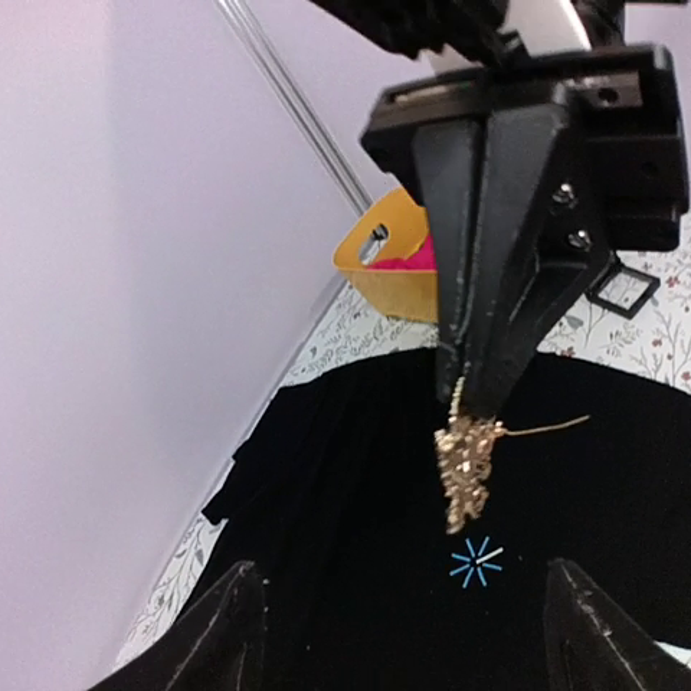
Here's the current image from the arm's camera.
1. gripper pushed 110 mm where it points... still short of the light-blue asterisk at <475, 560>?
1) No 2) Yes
2
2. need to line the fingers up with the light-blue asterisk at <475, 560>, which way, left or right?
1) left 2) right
2
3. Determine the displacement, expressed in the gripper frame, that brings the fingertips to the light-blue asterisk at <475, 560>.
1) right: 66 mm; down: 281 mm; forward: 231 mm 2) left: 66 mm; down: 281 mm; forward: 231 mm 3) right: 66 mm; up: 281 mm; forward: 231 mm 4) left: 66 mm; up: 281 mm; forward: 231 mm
1
